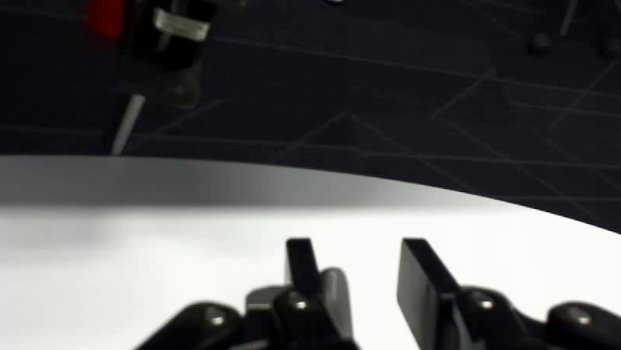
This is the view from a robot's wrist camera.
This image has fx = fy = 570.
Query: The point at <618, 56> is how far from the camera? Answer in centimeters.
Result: 222.9 centimeters
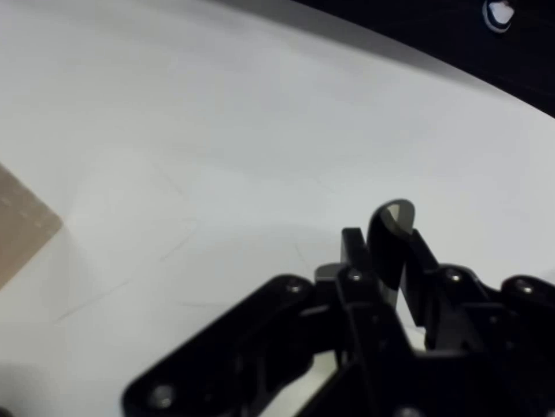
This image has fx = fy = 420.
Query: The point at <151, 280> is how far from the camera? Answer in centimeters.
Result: 22.2 centimeters
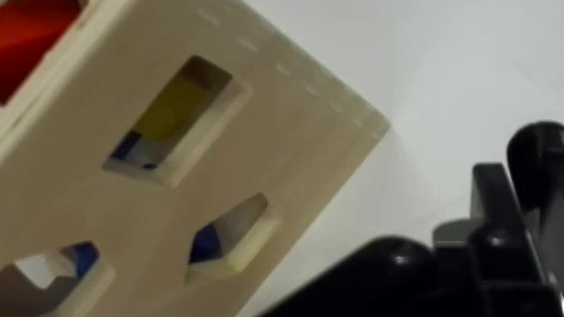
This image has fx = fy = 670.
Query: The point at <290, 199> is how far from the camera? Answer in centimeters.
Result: 25.6 centimeters
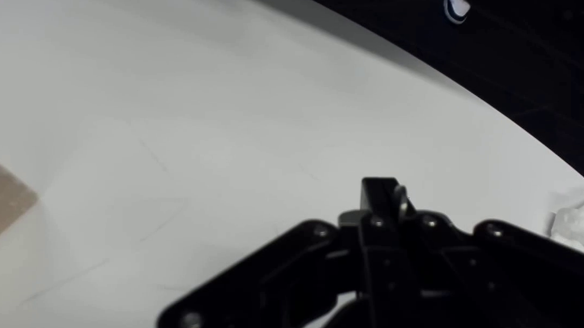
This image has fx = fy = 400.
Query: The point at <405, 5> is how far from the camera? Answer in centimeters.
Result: 139.5 centimeters
